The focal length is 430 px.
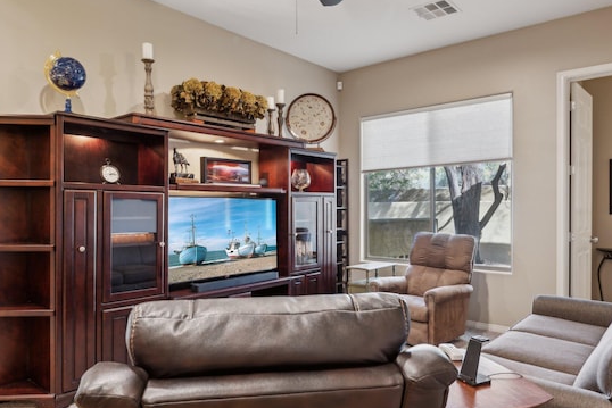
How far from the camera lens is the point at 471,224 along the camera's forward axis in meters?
4.72

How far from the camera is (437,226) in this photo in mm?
4948

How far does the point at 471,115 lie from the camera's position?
4606 mm

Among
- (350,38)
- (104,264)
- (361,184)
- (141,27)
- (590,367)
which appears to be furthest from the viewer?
(361,184)

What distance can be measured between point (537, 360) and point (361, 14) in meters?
3.12

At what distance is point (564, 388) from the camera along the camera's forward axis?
1.66 metres

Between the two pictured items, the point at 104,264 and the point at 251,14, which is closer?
the point at 104,264

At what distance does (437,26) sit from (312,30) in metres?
1.22

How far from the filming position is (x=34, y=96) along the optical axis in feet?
9.98

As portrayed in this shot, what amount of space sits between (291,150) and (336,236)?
122 centimetres

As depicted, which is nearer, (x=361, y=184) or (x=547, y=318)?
(x=547, y=318)

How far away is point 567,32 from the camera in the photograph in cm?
400

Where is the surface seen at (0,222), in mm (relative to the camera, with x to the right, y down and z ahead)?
(-2027, 120, 2876)

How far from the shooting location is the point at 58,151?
2.71m

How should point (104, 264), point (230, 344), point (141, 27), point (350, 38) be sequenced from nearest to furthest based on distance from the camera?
point (230, 344) → point (104, 264) → point (141, 27) → point (350, 38)

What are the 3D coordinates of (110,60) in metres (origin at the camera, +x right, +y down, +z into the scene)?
(-1.55, -1.14, 3.43)

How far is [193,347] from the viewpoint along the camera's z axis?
1.10 meters

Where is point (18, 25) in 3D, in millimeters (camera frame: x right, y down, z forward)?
(-1979, -1231, 2970)

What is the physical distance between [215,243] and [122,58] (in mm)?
1698

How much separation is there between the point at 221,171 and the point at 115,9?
62.4 inches

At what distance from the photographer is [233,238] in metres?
3.89

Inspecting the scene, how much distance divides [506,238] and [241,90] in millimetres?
3089

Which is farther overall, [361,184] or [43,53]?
[361,184]
